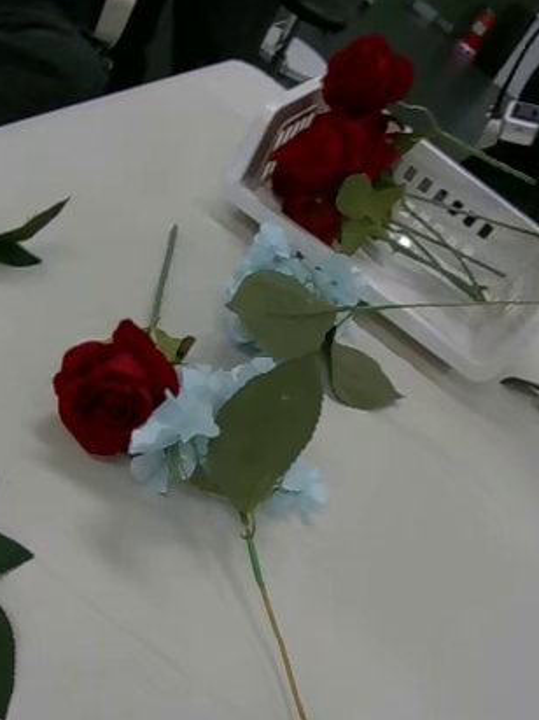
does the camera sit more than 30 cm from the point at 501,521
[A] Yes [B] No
[A]
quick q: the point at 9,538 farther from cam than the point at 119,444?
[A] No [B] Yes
[A]
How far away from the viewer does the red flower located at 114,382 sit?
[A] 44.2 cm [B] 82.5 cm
[A]
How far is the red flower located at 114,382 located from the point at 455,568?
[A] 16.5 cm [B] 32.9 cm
[B]
